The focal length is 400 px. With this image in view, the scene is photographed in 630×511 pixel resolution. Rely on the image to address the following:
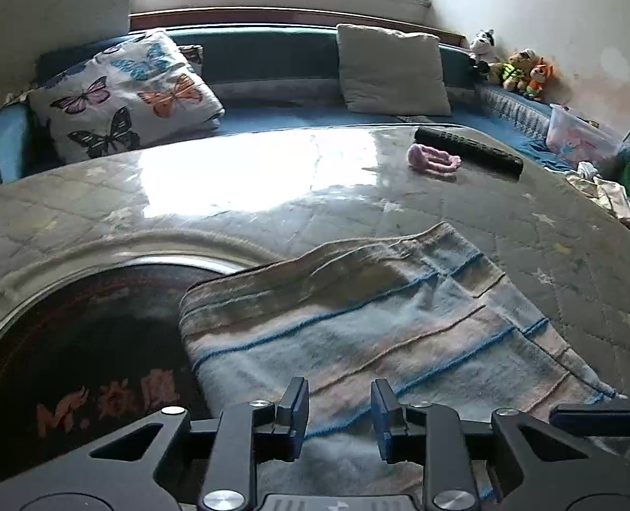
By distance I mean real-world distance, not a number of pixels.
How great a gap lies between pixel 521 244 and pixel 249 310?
0.28 m

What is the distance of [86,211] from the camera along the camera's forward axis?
1.085ft

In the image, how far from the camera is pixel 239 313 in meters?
0.23

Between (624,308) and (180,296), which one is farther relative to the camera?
(624,308)

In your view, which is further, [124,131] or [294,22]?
[294,22]

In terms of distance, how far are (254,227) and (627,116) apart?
205.2 centimetres

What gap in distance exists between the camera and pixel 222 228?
0.32 m

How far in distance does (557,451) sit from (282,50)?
190.0cm

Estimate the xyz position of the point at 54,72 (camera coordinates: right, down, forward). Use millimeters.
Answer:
(-1087, -784, 1255)

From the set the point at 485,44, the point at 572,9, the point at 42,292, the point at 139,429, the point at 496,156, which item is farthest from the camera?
the point at 485,44

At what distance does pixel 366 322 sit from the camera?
21.7cm

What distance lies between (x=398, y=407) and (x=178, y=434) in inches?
2.51

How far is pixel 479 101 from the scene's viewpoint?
6.919 ft

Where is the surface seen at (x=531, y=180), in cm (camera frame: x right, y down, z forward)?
(30.6, -11.3, 49.9)

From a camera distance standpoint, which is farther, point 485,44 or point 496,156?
point 485,44

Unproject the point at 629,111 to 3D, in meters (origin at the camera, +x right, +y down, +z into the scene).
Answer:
(1.527, -0.770, 1.408)

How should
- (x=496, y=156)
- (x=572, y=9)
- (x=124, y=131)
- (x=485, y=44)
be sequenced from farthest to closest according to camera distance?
(x=485, y=44)
(x=572, y=9)
(x=124, y=131)
(x=496, y=156)

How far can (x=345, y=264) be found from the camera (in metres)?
0.25

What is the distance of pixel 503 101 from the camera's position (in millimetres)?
1951

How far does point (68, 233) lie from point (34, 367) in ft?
0.48

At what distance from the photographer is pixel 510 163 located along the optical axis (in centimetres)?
50.7

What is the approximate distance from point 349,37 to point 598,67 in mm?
1310

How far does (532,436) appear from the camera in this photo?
7.6cm
